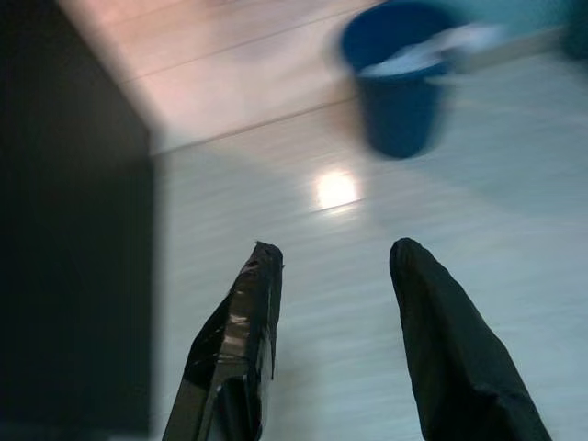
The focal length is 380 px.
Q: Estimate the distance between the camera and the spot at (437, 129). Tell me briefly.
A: Looks like 0.902 m.
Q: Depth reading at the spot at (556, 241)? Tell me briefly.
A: About 0.793 m from the camera.
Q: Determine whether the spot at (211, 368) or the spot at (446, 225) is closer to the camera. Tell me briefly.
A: The spot at (211, 368), it seems.
